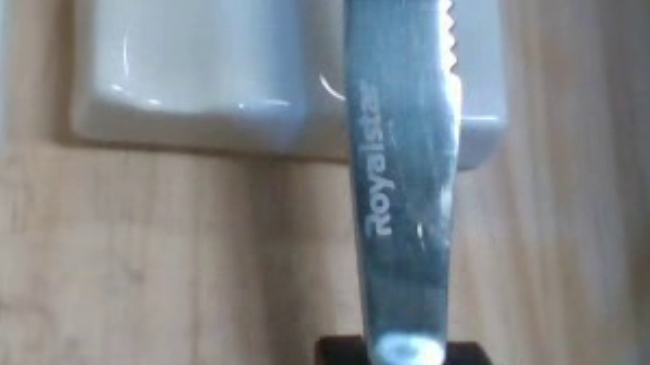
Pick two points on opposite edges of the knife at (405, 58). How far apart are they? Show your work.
Real size ≈ 1.5 cm
Endpoints: (343, 62), (454, 55)
Apparent size = √((454 - 343)² + (62 - 55)²) = 111 px
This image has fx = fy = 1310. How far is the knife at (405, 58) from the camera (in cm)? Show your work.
Distance = focal length × real size / apparent size = 1310 × 1.5 / 111 = 17.7 cm
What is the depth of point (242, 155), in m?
0.23
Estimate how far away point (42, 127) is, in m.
0.23
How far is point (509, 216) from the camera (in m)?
0.24
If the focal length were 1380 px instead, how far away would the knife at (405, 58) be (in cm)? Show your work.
Distance = focal length × real size / apparent size = 1380 × 1.5 / 111 = 18.6 cm
